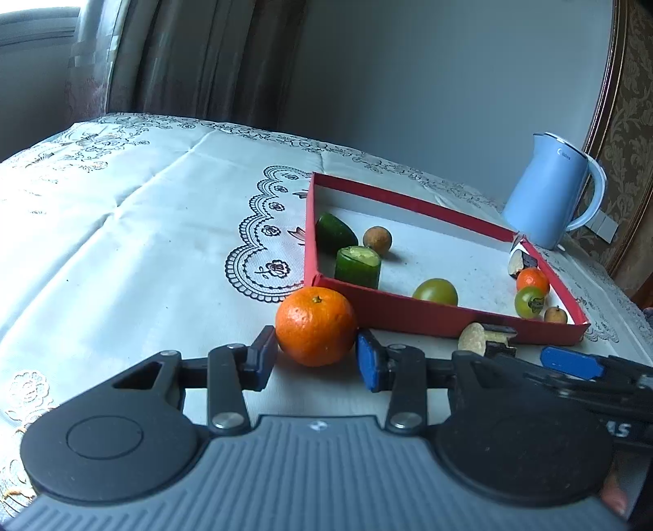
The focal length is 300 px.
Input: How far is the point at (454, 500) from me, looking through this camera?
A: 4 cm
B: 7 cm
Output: A
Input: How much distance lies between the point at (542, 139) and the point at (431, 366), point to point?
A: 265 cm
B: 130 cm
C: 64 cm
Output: C
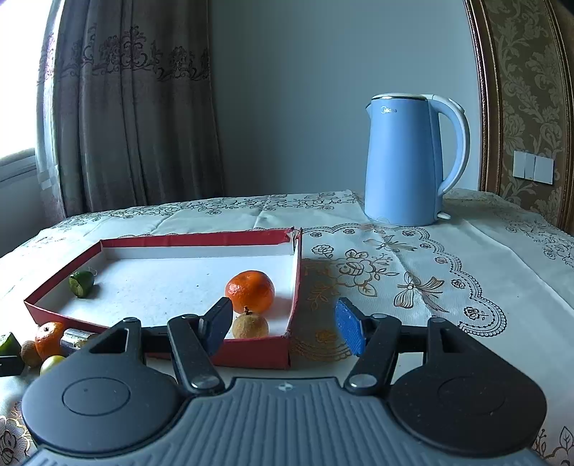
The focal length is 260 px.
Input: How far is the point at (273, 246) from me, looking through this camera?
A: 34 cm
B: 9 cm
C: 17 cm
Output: A
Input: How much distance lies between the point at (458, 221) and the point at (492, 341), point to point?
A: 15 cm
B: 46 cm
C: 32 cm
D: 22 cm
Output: C
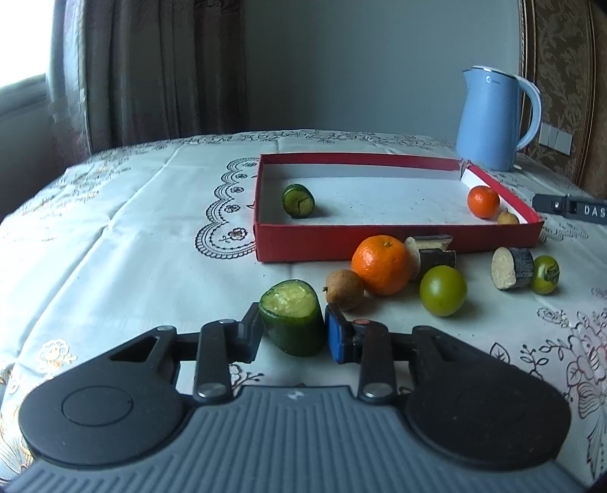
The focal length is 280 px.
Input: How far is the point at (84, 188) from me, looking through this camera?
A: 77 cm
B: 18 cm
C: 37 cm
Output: C
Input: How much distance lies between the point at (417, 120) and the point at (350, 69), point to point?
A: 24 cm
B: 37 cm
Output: B
